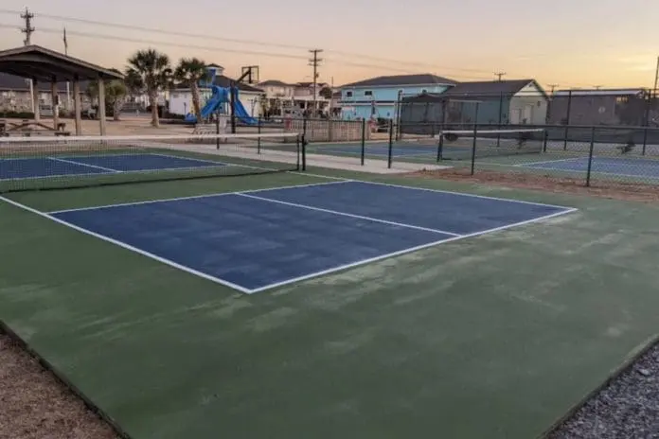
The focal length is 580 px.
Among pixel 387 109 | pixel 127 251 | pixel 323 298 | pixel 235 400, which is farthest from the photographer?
pixel 387 109

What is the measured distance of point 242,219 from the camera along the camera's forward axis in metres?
9.08

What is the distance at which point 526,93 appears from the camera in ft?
170

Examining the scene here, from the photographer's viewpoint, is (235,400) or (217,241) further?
(217,241)

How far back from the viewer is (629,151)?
24422mm

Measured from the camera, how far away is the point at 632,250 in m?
7.60

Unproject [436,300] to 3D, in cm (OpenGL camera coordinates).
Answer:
(101, -76, -546)

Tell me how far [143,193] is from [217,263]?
567 centimetres

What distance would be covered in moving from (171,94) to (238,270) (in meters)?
67.9

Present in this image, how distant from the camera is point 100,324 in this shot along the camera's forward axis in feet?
15.2

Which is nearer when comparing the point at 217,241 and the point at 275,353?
the point at 275,353

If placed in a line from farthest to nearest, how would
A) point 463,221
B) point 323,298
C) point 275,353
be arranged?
1. point 463,221
2. point 323,298
3. point 275,353

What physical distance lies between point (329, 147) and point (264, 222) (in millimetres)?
17211

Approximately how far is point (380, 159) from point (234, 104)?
14396 millimetres

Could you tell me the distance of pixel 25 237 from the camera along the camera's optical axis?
7.68 m

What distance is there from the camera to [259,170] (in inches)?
635

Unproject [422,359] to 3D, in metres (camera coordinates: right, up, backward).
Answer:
(0.67, -1.00, -4.15)

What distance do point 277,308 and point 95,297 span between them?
1696mm

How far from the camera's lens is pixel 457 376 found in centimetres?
390

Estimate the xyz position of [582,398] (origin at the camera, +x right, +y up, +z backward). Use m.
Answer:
(1.57, -1.11, -3.60)

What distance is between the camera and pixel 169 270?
245 inches

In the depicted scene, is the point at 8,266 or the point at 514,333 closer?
the point at 514,333

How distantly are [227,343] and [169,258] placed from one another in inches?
102
